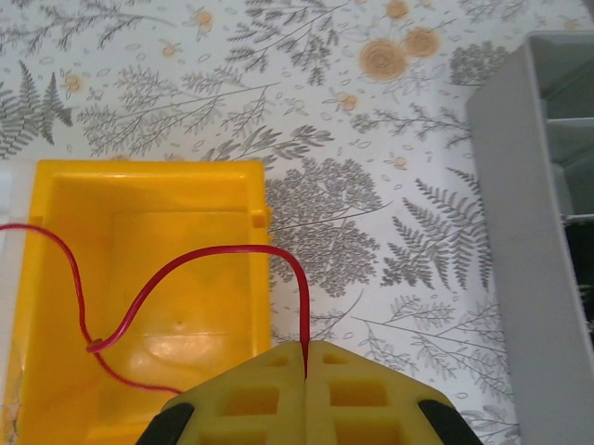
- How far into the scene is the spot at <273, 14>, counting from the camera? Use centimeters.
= 31.2
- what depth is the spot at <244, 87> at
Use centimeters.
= 29.4
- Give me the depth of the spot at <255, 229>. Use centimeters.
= 19.2
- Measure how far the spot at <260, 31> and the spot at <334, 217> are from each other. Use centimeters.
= 17.2
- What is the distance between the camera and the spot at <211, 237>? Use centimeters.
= 26.3
